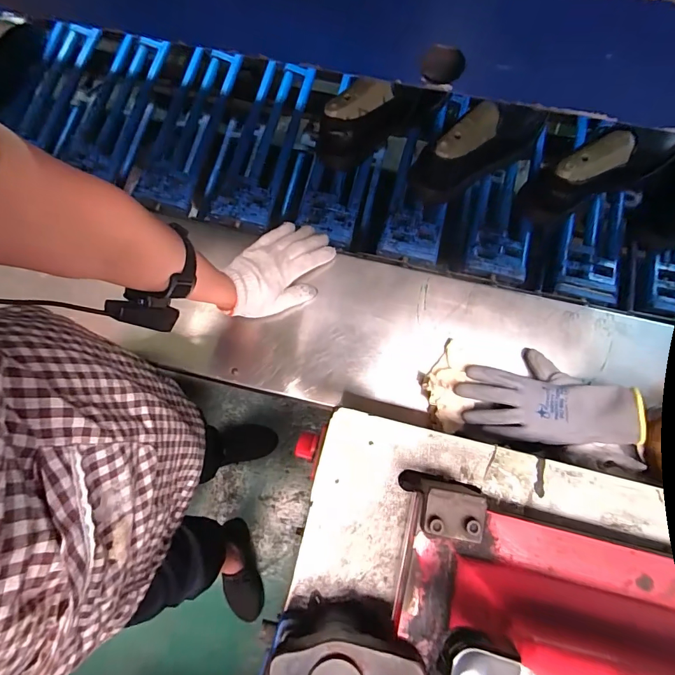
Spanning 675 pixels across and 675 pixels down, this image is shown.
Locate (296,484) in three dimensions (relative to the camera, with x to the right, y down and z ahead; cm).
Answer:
(-12.6, 45.1, 122.6)

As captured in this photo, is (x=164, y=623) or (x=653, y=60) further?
(x=164, y=623)

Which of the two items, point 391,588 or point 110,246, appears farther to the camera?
point 391,588

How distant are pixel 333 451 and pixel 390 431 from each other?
5.9cm

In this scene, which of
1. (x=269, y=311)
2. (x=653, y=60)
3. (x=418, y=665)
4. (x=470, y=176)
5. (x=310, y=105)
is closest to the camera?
(x=653, y=60)

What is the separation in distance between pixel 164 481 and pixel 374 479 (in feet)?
0.83

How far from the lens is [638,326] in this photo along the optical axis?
0.57 m

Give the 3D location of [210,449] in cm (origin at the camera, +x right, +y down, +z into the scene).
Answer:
(-29.3, 25.9, 92.1)

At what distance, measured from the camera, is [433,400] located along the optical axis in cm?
51.2

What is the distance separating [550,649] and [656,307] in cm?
56.4

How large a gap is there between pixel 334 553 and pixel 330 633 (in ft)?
0.23

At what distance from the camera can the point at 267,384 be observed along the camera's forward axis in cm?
56.7

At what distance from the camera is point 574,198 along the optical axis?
0.64 meters

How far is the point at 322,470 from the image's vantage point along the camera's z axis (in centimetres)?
39.0

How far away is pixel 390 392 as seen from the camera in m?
0.55

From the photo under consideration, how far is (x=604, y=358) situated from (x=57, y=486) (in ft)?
2.14

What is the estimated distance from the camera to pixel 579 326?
1.900ft

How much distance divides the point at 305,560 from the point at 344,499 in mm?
65

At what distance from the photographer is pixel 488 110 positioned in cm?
56.9

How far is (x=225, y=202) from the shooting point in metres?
0.67

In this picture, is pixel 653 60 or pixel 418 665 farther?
pixel 418 665

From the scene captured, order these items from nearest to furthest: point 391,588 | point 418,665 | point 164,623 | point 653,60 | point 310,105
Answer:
point 653,60 → point 418,665 → point 391,588 → point 310,105 → point 164,623

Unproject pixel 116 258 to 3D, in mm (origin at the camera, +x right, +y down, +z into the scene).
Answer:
(-185, -66, 334)
